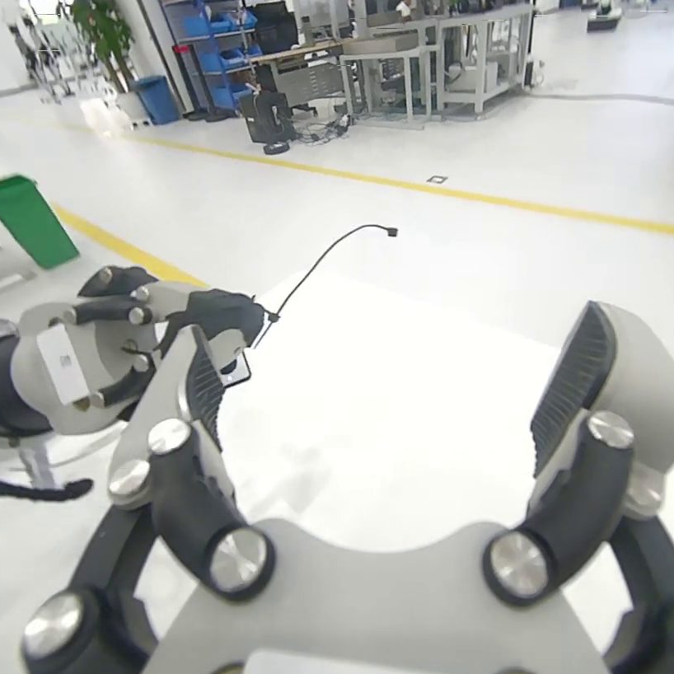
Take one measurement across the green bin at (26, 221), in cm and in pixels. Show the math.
Physical size ≈ 24.0 cm
Edges: (11, 234), (46, 202)
Size in pixels = √((46 - 11)² + (234 - 202)²) = 47 px
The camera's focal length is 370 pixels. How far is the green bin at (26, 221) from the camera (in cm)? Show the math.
Depth = focal length × physical size / size in pixels = 370 × 24.0 / 47 = 188.9 cm
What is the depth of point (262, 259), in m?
2.017
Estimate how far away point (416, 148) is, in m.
3.078
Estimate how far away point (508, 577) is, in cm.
5.3
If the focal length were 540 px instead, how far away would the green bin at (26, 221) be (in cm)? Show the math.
Depth = focal length × physical size / size in pixels = 540 × 24.0 / 47 = 275.7 cm
